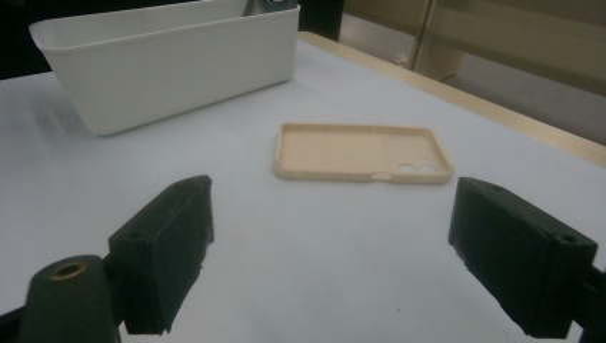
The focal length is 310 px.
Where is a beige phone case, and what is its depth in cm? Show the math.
Location: (325, 152)
Opposite edges: (276, 151), (445, 155)
Size in the image = √((445 - 276)² + (155 - 151)²) = 169 px
True size ≈ 16.7 cm
Distance from the camera = focal length × true size / size in the image = 310 × 16.7 / 169 = 30.6 cm
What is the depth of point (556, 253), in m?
0.063
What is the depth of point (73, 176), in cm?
27.6
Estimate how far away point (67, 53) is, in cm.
26.2
